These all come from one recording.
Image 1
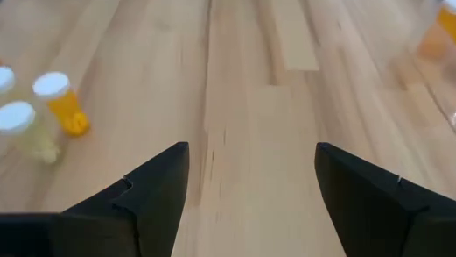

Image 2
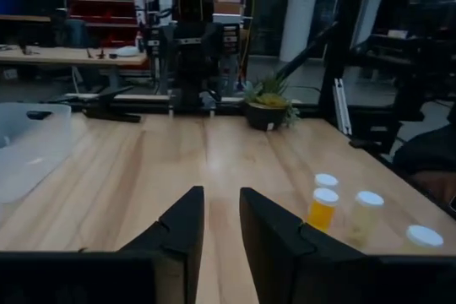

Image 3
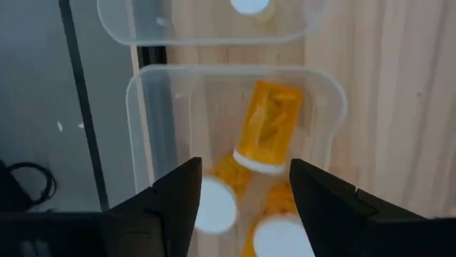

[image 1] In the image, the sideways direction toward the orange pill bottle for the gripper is left.
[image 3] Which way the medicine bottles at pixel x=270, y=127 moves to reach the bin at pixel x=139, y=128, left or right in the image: left.
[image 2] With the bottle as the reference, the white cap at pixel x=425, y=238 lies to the right in the picture.
